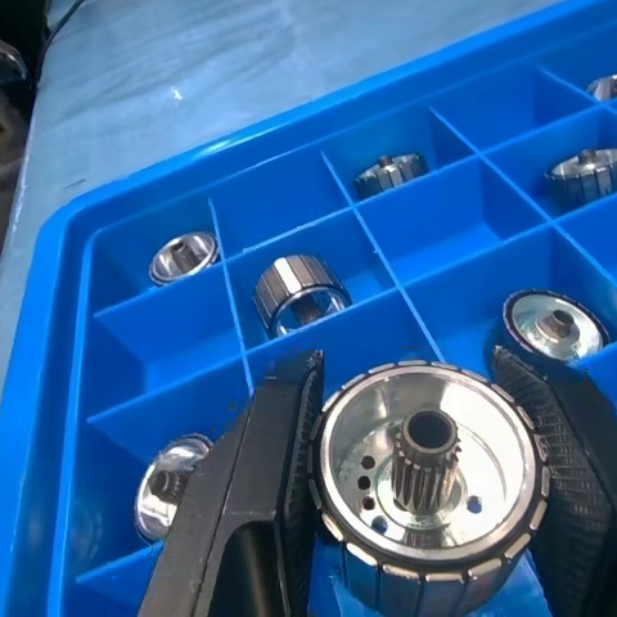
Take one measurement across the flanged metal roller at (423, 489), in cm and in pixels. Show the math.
True size ~ 3.4 cm
Opposite edges: (311, 489), (548, 489)
Apparent size = 548 - 311 = 237 px
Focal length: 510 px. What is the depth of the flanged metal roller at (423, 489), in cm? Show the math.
Distance = focal length * true size / apparent size = 510 * 3.4 / 237 = 7.3 cm
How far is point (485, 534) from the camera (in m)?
0.07
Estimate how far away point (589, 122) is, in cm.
19.9
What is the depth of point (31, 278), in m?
0.18
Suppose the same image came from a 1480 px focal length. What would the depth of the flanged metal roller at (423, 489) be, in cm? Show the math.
Distance = focal length * true size / apparent size = 1480 * 3.4 / 237 = 21.2 cm
